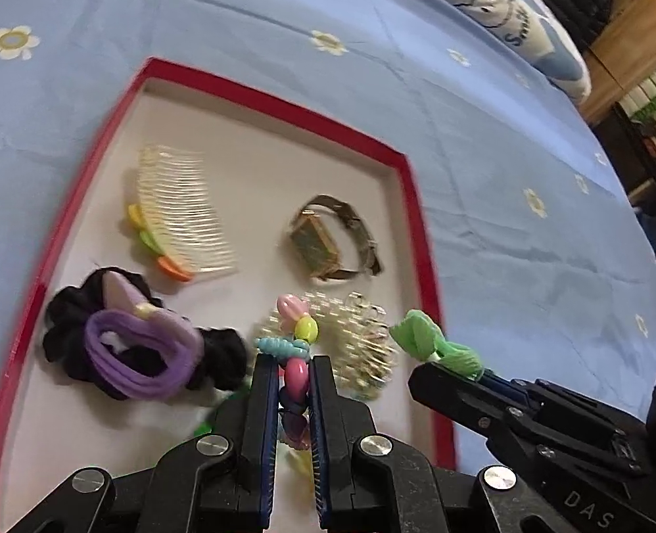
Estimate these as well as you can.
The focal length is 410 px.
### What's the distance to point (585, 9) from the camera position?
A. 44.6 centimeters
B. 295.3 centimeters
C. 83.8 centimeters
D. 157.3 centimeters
D

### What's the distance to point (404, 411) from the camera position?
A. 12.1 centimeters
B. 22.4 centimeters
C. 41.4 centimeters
B

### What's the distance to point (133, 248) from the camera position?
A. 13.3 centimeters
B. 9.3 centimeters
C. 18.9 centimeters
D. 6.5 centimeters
C

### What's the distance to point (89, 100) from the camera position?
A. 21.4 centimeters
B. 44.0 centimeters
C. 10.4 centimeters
A

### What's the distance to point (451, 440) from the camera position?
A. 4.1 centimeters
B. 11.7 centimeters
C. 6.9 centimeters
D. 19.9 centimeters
D

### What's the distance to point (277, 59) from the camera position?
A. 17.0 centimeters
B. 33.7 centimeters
B

